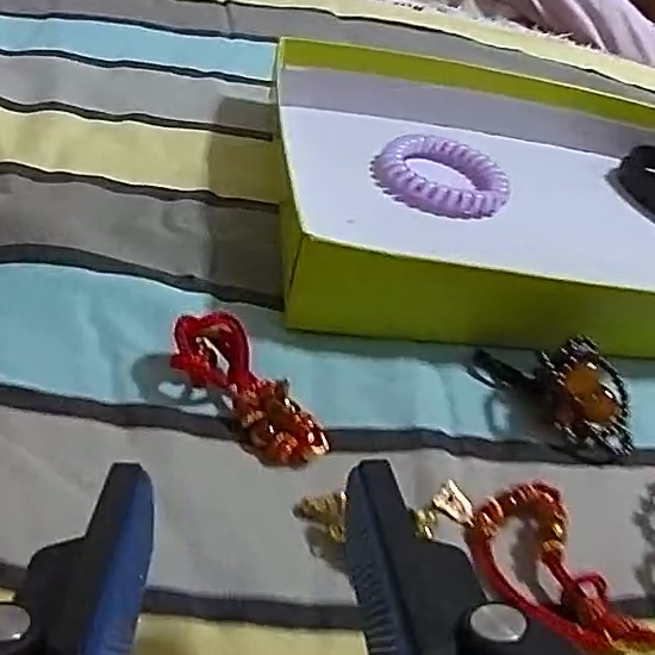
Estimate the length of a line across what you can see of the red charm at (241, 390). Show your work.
Physical size ≈ 4.9 cm
Edge pixels: (184, 315), (298, 464)
Apparent size = √((298 − 184)² + (464 − 315)²) = 188 px
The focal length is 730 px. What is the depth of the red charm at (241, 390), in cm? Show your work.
Depth = focal length × physical size ÷ apparent size = 730 × 4.9 ÷ 188 = 19.0 cm
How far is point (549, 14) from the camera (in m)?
0.64
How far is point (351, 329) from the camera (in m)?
0.22
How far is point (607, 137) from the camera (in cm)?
33.6
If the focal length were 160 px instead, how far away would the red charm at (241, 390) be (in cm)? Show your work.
Depth = focal length × physical size ÷ apparent size = 160 × 4.9 ÷ 188 = 4.2 cm
